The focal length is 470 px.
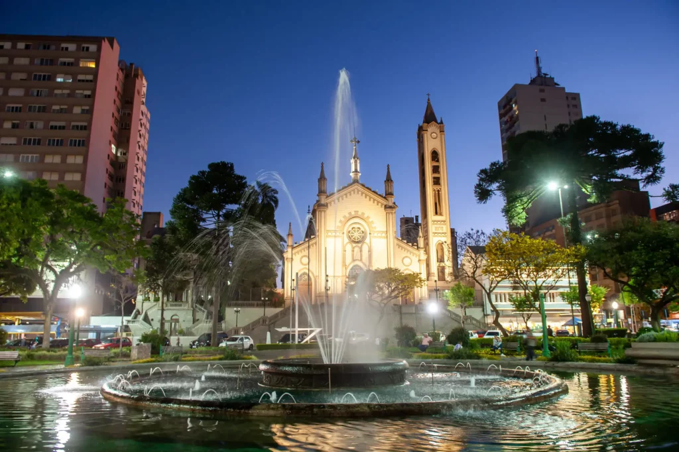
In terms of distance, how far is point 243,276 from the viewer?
47.4 m

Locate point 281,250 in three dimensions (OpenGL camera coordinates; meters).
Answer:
(-6.13, -2.63, -50.03)

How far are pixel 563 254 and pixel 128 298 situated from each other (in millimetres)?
58590

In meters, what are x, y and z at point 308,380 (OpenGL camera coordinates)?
(-0.80, -4.01, -12.26)

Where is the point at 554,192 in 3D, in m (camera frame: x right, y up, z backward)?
(22.28, 3.47, -49.06)

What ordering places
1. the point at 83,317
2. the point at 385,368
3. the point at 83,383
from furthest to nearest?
the point at 83,317 > the point at 83,383 > the point at 385,368

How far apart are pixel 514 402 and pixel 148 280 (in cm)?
5129

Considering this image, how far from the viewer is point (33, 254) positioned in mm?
28297

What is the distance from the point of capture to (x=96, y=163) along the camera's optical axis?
232ft

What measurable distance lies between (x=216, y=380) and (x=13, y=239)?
1677 cm

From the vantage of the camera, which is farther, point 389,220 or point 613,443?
point 389,220

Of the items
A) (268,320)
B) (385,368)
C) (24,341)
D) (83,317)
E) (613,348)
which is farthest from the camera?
(83,317)

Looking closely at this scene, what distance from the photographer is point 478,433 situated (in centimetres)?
755

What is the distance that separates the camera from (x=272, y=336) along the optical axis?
1870 inches

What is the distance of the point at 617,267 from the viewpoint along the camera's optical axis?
105 ft

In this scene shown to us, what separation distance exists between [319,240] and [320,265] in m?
3.42

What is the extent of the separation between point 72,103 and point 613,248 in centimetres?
7200

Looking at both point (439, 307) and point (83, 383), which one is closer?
point (83, 383)

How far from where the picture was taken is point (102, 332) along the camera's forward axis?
5522 cm

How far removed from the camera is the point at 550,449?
654 centimetres

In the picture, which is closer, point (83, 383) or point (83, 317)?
point (83, 383)

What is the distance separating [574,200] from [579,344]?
1382cm

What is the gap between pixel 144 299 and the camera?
59.4 meters
